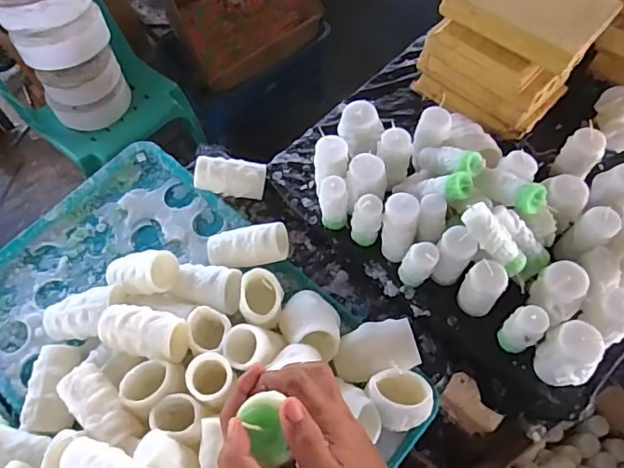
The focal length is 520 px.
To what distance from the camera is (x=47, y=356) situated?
2.441 ft

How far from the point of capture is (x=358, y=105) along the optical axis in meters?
0.807

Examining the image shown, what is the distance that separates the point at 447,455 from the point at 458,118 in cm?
87.1

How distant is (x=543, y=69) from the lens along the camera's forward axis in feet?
2.472

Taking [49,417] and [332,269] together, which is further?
[332,269]

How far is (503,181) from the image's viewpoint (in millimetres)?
726

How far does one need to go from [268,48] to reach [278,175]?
0.860m

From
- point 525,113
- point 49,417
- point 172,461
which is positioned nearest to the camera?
point 172,461

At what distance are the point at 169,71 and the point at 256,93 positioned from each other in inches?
11.34

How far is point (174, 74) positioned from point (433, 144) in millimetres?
1109

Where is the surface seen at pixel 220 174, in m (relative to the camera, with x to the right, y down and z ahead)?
(-0.152, -0.098, 0.858)

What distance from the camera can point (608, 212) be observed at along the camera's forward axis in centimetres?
69.4

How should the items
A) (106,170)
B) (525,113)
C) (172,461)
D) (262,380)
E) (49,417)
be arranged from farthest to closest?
1. (106,170)
2. (525,113)
3. (49,417)
4. (172,461)
5. (262,380)

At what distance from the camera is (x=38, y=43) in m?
1.228

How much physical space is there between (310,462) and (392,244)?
0.440 m

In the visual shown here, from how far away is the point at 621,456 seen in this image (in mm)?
1207

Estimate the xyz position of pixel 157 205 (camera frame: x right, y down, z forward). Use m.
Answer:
(-0.268, -0.049, 0.904)

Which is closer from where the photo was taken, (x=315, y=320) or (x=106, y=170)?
(x=315, y=320)

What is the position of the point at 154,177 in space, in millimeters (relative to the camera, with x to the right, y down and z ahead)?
(-284, -101, 933)

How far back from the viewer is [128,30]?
1.664 meters

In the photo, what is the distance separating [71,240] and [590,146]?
0.838 meters

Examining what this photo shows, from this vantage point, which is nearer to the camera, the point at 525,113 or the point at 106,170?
the point at 525,113

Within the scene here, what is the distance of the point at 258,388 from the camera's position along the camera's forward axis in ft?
1.328
